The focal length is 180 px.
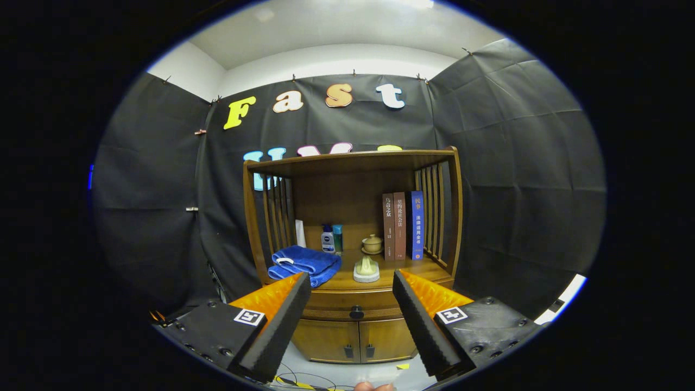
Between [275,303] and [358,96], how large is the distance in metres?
1.388

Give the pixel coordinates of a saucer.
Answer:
[371,252]

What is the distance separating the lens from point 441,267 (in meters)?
0.465

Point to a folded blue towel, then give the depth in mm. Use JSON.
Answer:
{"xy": [304, 263], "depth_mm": 471}

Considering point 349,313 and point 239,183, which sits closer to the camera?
point 349,313

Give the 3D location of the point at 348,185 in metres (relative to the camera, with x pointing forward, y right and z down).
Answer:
(0.748, -0.011, -0.084)

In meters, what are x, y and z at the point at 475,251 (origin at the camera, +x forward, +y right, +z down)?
(0.821, 0.730, 0.326)

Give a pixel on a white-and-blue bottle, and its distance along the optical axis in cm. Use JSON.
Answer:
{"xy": [327, 239], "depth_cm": 71.9}

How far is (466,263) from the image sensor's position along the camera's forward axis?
0.884m

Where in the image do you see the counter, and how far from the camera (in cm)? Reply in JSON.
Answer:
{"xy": [427, 272], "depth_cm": 45.4}

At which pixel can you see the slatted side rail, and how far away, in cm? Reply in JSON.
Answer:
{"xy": [434, 216], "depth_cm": 54.1}

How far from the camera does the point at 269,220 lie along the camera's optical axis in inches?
20.53

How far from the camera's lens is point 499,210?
670 millimetres

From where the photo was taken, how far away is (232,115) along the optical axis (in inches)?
41.88

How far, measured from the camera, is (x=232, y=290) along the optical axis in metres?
1.079

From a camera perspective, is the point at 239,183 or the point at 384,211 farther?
the point at 239,183

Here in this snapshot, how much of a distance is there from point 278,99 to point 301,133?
447 millimetres

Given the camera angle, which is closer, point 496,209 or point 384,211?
point 384,211

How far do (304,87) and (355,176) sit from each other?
105.0 cm

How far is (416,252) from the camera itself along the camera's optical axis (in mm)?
563

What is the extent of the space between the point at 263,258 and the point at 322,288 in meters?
0.196

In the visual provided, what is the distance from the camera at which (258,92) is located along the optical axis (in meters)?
1.072

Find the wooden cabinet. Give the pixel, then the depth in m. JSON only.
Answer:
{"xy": [353, 326], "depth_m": 0.401}
